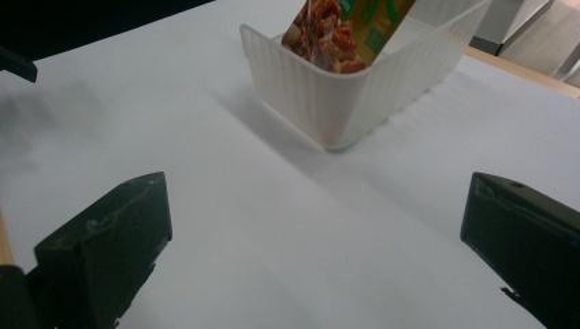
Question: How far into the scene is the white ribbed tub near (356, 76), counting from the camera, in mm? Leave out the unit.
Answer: 202

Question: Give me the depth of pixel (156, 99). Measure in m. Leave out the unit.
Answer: 0.344

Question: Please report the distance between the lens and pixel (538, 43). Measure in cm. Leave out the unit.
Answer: 155.6

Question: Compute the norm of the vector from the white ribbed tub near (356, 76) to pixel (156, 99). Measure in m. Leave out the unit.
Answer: 0.245

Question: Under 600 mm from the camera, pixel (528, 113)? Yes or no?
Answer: Yes

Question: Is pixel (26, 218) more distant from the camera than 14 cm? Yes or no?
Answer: Yes

